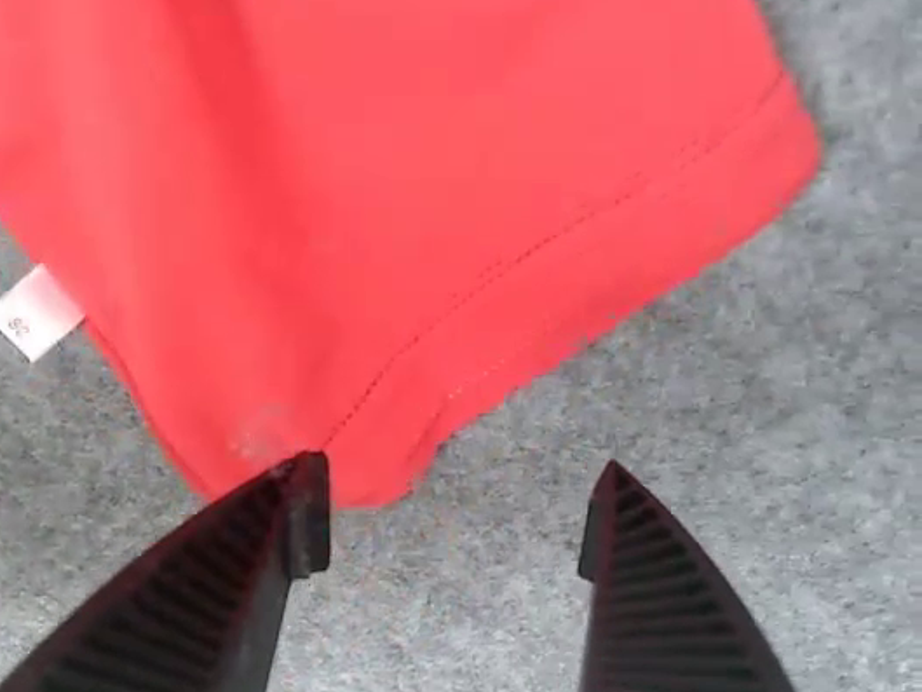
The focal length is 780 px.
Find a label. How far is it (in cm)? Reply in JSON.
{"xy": [32, 314], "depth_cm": 18.8}
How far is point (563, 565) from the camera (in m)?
0.222
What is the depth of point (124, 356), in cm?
18.8
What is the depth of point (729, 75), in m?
0.163
